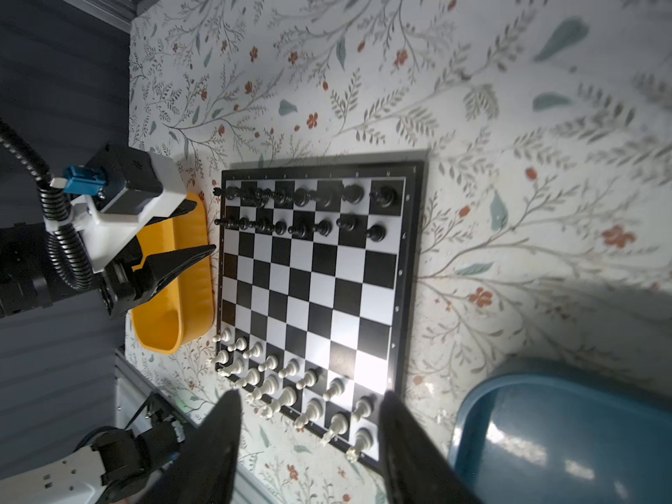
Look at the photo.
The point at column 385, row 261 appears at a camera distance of 27 cm.
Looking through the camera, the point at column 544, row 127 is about 22 cm away.
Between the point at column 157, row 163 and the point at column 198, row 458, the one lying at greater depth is the point at column 157, row 163.
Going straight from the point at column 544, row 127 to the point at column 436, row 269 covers 13 cm.
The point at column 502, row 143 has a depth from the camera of 23 cm.
